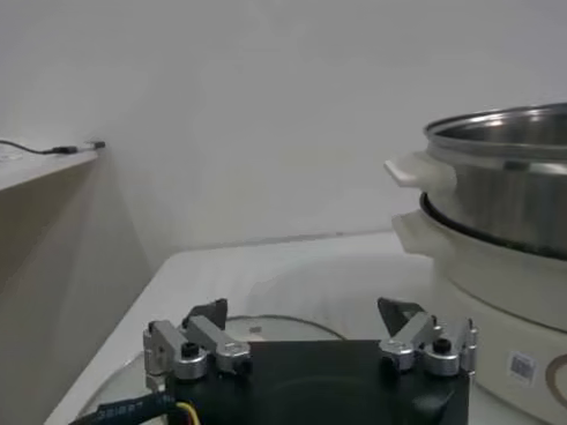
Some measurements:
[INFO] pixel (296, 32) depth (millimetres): 641
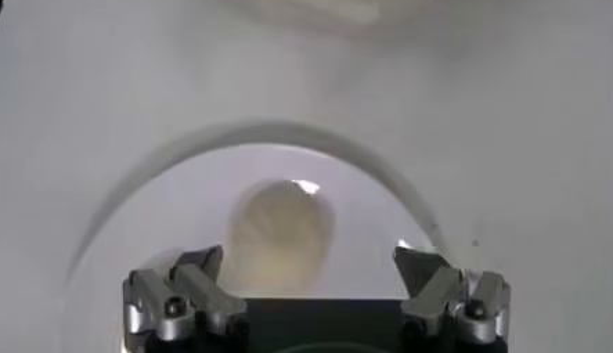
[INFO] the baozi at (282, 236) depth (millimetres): 387
